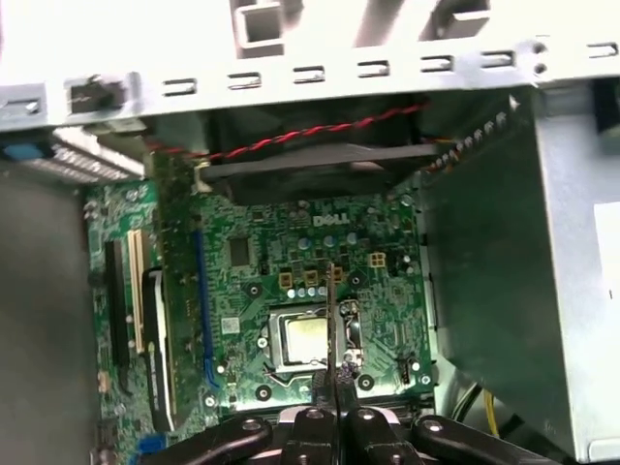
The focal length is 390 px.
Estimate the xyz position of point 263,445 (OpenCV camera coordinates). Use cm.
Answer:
(-1.2, 5.4, 9.9)

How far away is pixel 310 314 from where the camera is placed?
277mm

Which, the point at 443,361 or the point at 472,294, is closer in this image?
the point at 472,294

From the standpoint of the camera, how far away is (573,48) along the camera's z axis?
0.133 meters

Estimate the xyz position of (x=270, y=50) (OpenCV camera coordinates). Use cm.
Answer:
(-2.6, -13.0, 26.5)

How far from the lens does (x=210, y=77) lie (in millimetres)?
129

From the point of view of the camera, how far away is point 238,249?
283 mm

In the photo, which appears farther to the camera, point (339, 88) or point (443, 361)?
point (443, 361)

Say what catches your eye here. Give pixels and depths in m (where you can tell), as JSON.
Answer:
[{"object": "socket", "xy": [305, 339], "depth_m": 0.276}, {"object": "ram", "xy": [331, 310]}]

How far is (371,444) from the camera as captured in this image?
9.3 cm

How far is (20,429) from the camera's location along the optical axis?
0.687ft

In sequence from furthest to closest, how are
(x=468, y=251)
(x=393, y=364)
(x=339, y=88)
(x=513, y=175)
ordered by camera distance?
(x=393, y=364) > (x=468, y=251) > (x=513, y=175) > (x=339, y=88)

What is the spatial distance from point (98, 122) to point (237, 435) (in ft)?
0.365

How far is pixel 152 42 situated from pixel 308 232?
0.641 feet

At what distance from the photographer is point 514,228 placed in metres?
0.168

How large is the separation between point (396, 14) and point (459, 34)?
54 mm

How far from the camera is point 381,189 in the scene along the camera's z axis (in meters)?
0.227

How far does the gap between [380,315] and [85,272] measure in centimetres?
21.8
